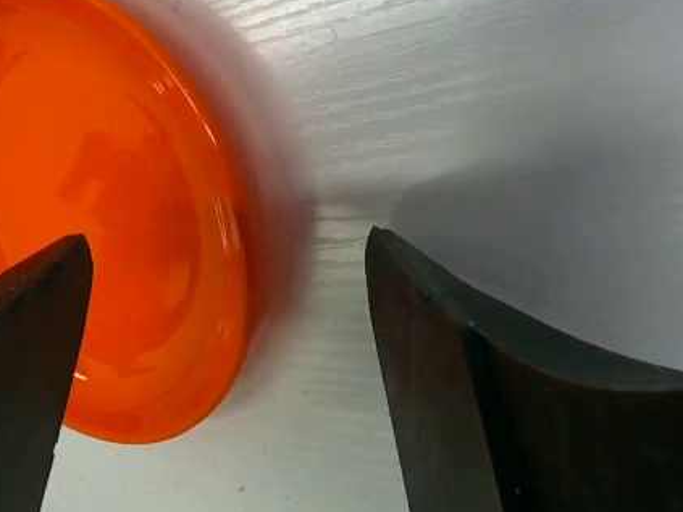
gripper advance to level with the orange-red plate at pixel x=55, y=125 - 0.060 meters
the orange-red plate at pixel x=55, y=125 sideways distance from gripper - left: 0.057 meters
